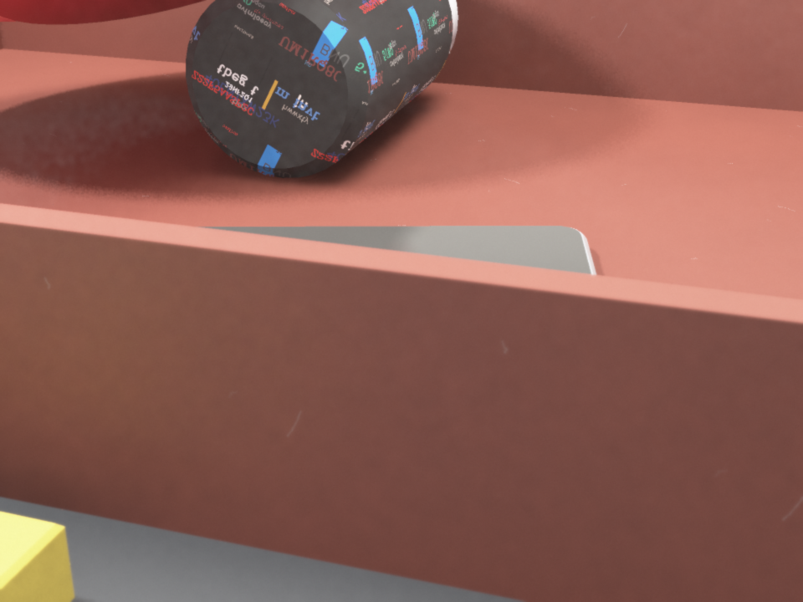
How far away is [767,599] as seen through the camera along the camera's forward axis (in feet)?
0.890

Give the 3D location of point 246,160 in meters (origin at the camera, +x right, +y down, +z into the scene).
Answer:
(-0.063, -0.056, 0.536)

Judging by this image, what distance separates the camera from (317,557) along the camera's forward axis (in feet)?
1.005

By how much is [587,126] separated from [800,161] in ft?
0.317

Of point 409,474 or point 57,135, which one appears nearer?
point 409,474

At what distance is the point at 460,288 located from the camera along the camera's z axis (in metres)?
0.266

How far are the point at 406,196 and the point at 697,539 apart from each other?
0.269 metres

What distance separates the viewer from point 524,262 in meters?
0.436

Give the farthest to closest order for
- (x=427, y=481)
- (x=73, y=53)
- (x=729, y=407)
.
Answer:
(x=73, y=53)
(x=427, y=481)
(x=729, y=407)

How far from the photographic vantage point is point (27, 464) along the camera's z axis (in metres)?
0.325

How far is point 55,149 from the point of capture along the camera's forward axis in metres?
0.579

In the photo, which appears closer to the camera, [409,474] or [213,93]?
[409,474]

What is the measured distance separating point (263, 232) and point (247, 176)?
3.35 inches

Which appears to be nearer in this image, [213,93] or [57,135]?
[213,93]

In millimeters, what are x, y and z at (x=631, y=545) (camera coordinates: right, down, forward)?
(48, 51, 277)

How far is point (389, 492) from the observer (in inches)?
11.50

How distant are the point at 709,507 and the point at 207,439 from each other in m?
0.112

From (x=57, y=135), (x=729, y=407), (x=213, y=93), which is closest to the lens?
(x=729, y=407)

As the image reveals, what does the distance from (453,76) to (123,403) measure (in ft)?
1.288

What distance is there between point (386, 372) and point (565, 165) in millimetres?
288

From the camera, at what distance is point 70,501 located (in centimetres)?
32.5

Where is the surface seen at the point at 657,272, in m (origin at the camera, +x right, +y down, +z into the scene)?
(0.086, -0.010, 0.448)

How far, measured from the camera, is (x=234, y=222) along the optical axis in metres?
0.495
